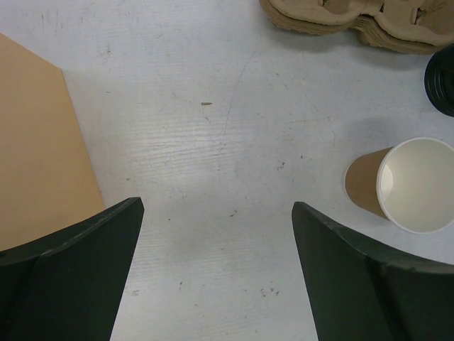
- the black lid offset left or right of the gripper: Right 25 cm
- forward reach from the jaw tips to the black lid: 22 cm
